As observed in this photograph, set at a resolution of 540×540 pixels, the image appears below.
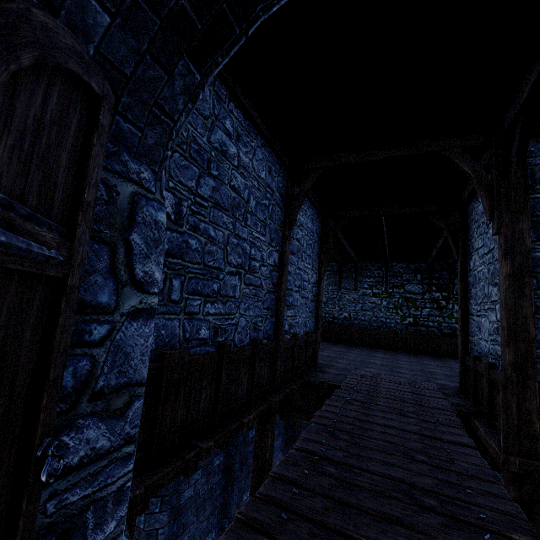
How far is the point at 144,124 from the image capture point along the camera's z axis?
1556 millimetres

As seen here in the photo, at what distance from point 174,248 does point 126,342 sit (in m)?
1.69

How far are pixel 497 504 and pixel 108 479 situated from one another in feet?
10.1

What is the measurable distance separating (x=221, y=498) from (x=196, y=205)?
6420 mm

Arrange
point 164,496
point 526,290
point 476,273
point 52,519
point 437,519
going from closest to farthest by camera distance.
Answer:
point 52,519, point 437,519, point 526,290, point 164,496, point 476,273

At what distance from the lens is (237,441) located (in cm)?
630

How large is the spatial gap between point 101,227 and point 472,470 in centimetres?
404

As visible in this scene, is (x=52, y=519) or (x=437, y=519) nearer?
(x=52, y=519)

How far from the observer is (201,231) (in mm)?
3480

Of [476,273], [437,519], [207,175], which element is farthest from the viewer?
[476,273]

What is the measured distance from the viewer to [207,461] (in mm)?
5492

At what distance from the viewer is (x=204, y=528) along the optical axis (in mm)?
5465

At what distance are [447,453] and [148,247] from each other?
3.92 metres

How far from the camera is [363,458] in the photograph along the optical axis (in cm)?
287

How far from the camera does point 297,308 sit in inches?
273

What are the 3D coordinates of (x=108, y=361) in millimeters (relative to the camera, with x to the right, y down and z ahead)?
(-860, 487, 1437)

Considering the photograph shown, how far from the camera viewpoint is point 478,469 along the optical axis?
9.38 feet

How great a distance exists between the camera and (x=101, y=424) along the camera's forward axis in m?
1.41

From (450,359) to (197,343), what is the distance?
13864mm

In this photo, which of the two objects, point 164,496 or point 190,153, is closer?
point 190,153

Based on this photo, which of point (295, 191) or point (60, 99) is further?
point (295, 191)

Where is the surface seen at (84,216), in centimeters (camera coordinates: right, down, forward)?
(-80, -23, 116)

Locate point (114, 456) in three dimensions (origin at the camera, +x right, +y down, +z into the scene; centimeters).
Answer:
(-85, 102, 148)
